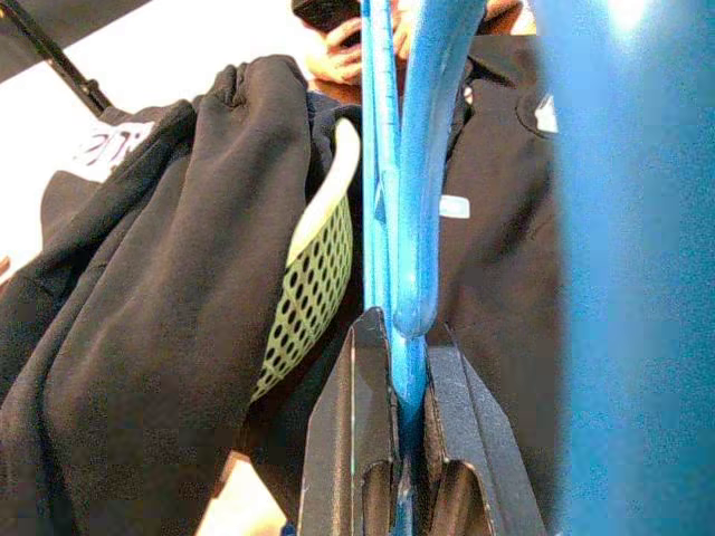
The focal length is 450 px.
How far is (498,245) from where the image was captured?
0.25 meters

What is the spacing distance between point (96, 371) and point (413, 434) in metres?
0.15

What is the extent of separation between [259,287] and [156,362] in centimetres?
4.9

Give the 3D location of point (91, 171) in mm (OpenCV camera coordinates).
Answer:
(-195, -66, 329)

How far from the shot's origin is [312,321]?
24.2cm

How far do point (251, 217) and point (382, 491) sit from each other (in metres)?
0.17

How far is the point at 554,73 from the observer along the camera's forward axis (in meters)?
0.04

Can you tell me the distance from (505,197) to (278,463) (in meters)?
0.20

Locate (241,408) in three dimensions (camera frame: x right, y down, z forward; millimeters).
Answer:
(-47, 60, 185)

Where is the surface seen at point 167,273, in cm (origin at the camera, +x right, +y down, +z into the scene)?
(-7.9, 0.5, 18.7)

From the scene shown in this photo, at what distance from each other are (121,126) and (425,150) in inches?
14.54

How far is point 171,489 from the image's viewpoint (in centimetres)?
16.8

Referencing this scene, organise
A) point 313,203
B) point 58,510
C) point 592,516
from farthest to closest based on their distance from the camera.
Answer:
point 313,203 > point 58,510 > point 592,516

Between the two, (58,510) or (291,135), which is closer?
(58,510)

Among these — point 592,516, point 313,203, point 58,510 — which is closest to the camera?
point 592,516

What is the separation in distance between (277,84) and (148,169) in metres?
0.09

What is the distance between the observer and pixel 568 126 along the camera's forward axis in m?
0.04

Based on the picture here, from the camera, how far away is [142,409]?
16.9cm

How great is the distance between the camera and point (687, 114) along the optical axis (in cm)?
3.4

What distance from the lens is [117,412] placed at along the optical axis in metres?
0.17

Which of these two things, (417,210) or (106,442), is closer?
(417,210)

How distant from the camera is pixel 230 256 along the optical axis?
0.647 ft
